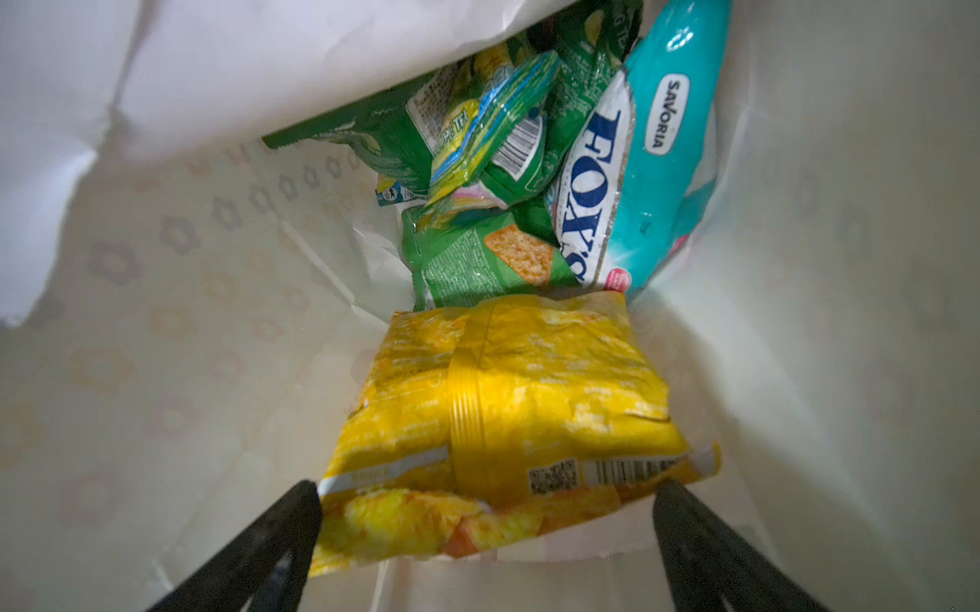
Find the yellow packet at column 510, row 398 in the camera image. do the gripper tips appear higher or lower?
In the camera image, the gripper tips appear lower than the yellow packet at column 510, row 398.

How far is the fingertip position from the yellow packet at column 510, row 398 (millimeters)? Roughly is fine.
32 millimetres from the fingertips.

